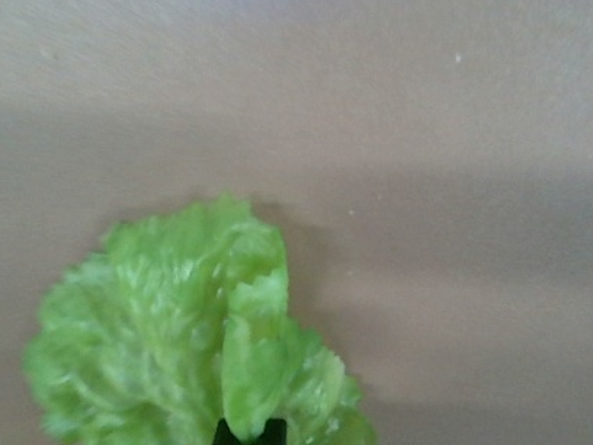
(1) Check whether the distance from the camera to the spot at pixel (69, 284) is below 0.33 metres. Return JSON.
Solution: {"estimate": true}
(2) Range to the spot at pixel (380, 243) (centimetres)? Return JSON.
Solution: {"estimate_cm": 16.8}
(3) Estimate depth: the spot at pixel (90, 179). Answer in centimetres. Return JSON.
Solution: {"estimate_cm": 16.9}
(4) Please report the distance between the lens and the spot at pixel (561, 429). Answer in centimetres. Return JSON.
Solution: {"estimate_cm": 17.7}
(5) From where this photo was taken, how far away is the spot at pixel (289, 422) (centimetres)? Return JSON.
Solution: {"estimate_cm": 14.9}
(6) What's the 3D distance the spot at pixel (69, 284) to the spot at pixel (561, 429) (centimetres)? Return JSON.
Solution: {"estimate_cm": 16.3}
